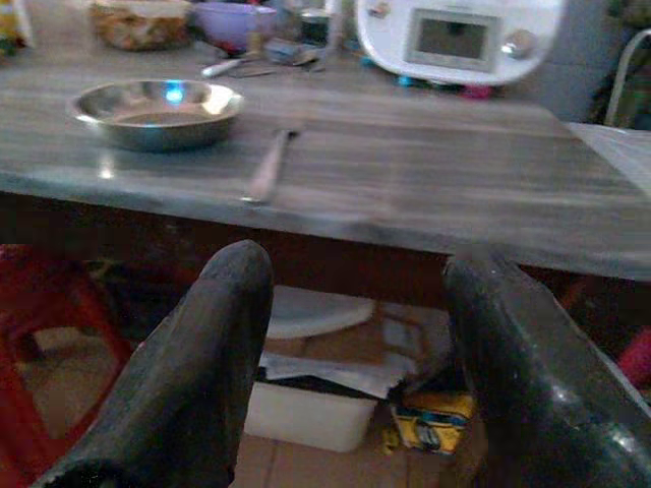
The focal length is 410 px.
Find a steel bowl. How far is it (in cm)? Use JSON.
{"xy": [157, 116], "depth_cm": 36.8}
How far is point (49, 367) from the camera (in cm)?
91.0
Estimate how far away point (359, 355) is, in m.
0.725
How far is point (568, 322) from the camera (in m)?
0.066
